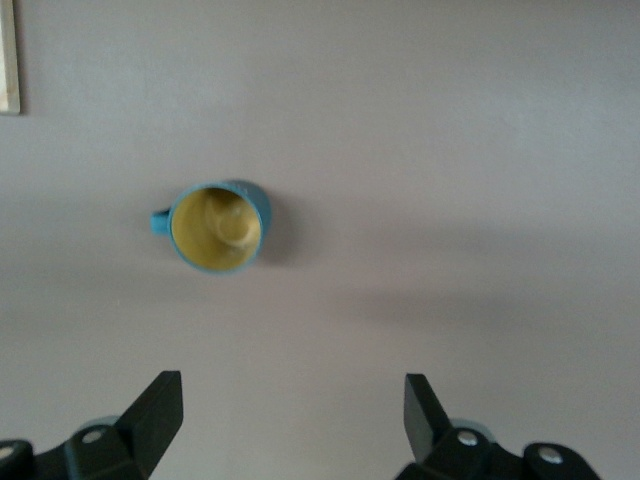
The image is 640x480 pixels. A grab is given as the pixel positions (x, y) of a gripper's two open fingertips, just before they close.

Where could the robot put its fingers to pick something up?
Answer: [[239, 204], [257, 182]]

